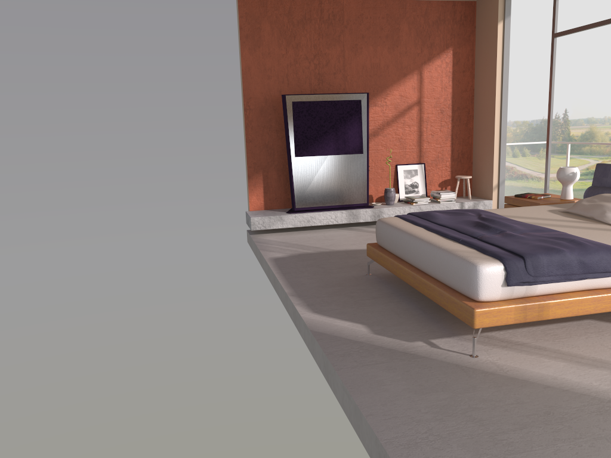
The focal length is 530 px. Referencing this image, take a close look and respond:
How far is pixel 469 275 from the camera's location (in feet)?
10.8

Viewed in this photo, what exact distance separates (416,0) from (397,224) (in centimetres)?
447

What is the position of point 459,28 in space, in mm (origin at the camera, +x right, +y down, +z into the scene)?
(2254, -2937, 7764)

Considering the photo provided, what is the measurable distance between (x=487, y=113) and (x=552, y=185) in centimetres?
1704

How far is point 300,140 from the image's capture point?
23.3 ft

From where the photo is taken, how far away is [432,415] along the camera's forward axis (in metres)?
2.60

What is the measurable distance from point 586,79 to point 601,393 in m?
22.2

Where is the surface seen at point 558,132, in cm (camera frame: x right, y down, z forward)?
(1064, -408, 2227)

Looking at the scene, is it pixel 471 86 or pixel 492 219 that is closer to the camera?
pixel 492 219

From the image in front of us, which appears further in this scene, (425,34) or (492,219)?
(425,34)

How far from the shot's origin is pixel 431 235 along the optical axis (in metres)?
4.07

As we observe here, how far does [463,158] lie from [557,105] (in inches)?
655

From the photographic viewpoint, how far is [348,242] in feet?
21.5

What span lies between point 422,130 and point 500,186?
4.60ft

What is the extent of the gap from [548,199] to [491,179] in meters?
2.10

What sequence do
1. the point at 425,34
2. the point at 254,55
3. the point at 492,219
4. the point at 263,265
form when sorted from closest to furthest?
the point at 492,219 < the point at 263,265 < the point at 254,55 < the point at 425,34

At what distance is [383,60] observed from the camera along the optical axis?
24.9ft

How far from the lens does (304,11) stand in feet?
23.7

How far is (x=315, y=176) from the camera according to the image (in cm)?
720

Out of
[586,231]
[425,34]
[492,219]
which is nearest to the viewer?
[586,231]

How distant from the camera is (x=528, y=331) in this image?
3.60 metres

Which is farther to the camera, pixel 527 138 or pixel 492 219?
pixel 527 138

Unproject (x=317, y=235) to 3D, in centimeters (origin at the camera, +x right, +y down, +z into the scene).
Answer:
(16, 8, 704)
